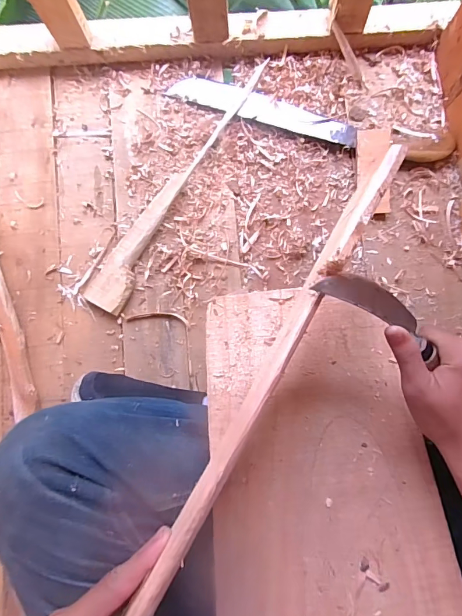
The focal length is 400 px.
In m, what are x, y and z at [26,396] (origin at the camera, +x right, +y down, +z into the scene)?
(-0.278, 0.119, 0.563)

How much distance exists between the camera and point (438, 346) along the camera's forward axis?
0.31m

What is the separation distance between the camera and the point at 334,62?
0.58m

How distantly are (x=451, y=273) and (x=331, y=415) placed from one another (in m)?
0.32

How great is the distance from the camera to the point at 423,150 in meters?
0.55

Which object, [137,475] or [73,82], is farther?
[73,82]

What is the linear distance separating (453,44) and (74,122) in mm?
570

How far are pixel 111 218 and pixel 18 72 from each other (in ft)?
0.90

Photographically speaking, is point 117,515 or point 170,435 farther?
point 170,435

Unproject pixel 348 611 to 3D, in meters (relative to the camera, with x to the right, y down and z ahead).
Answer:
(0.095, 0.243, 0.330)

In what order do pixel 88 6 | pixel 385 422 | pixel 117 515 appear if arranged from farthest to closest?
1. pixel 88 6
2. pixel 385 422
3. pixel 117 515

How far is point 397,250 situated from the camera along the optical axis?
1.850 ft

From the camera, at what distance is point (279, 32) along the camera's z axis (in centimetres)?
56.7

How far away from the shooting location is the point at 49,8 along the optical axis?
503 mm

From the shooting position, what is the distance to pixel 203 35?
55.3 centimetres

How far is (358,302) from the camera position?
282 millimetres

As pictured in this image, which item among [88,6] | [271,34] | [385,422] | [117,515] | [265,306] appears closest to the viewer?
[117,515]

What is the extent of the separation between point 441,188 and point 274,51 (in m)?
0.33

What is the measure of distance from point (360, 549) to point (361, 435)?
0.09 meters

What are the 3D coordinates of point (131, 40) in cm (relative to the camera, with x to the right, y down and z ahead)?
(-14.7, -39.5, 56.7)

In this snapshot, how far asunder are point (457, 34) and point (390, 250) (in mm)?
317

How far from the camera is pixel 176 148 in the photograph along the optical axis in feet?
1.94

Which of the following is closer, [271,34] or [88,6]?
[271,34]
